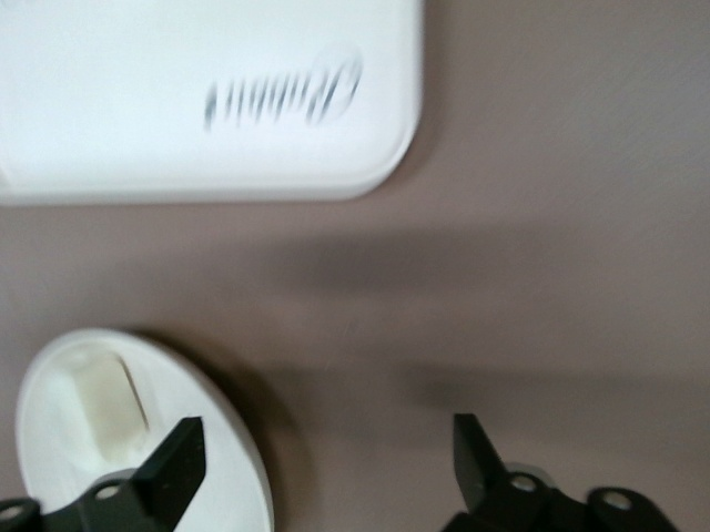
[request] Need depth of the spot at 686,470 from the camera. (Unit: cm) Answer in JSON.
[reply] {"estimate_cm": 17.3}
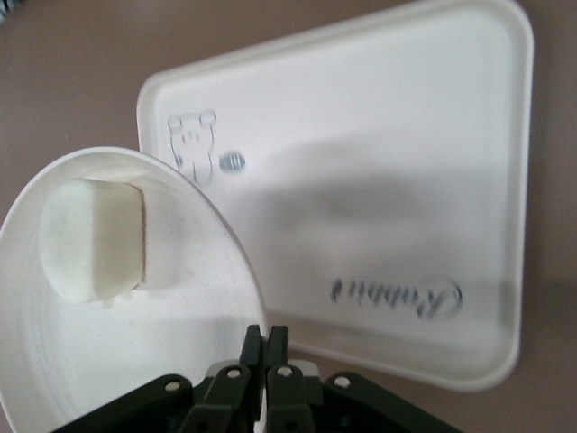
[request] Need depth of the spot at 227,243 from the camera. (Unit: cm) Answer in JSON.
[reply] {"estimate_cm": 16.4}
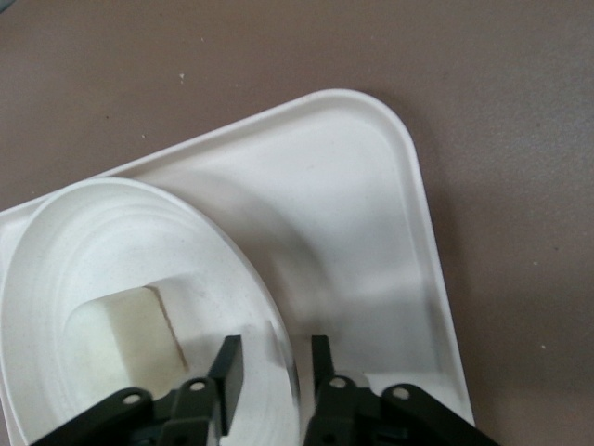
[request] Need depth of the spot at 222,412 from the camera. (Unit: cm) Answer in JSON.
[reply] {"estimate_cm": 12.9}
